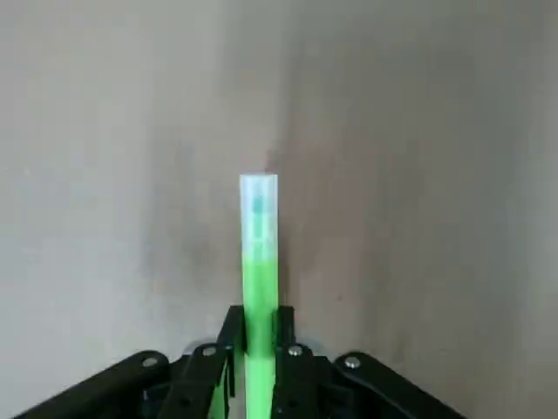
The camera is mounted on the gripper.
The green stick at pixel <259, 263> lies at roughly 14.7 centimetres from the camera.
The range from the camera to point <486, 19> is 17.5 centimetres.
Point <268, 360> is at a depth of 15.1 centimetres.
